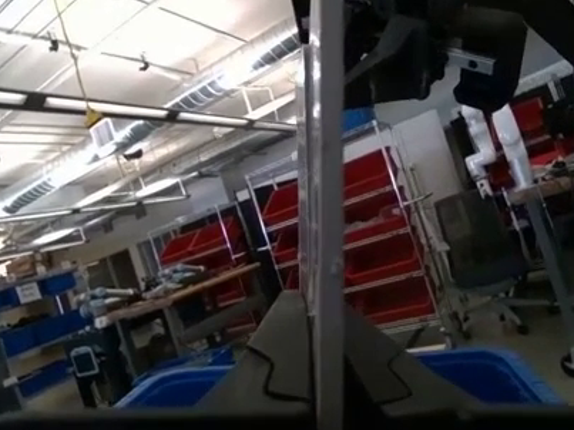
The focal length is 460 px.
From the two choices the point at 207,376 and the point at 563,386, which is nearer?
the point at 207,376

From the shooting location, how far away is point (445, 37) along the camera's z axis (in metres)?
0.335

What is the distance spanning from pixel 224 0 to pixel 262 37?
53.5 centimetres

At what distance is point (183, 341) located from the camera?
11.119ft

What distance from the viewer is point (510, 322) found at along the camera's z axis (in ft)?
10.745

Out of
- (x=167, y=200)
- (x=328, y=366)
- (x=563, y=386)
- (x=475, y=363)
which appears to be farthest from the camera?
(x=167, y=200)

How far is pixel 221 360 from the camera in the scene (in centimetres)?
289.0

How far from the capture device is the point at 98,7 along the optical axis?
322.6cm

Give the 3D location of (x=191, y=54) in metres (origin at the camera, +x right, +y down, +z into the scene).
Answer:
(-0.846, -1.409, 4.093)

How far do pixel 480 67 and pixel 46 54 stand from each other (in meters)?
3.880

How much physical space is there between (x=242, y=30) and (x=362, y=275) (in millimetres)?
2329

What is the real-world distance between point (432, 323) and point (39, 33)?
3508 millimetres

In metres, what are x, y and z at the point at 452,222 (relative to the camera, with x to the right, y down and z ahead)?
(1.243, 0.062, 3.504)

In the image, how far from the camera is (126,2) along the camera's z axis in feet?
10.739

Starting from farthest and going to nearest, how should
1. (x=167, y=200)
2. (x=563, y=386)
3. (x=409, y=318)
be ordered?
(x=167, y=200) > (x=409, y=318) > (x=563, y=386)

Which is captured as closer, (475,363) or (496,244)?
(475,363)

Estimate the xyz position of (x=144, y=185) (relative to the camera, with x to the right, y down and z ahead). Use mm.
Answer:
(-1635, -331, 5249)

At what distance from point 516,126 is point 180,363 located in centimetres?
245.6

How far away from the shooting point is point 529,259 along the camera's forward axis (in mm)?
3449

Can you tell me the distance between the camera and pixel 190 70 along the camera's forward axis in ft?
14.071

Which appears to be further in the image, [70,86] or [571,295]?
[70,86]

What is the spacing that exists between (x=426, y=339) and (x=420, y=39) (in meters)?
3.347

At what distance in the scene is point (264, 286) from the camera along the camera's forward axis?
399.6 centimetres
